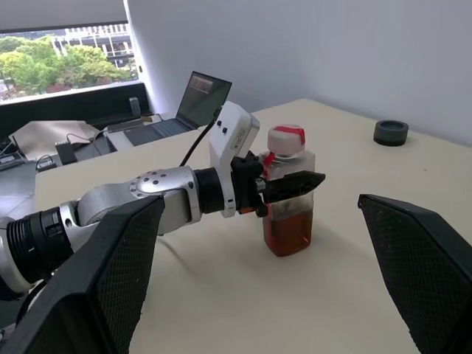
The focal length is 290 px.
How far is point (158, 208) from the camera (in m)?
0.097
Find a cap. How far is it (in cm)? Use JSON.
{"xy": [285, 139], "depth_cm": 30.0}
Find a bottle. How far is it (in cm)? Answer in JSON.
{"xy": [289, 220], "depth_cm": 33.5}
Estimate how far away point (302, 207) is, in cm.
33.6
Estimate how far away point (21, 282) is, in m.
0.252
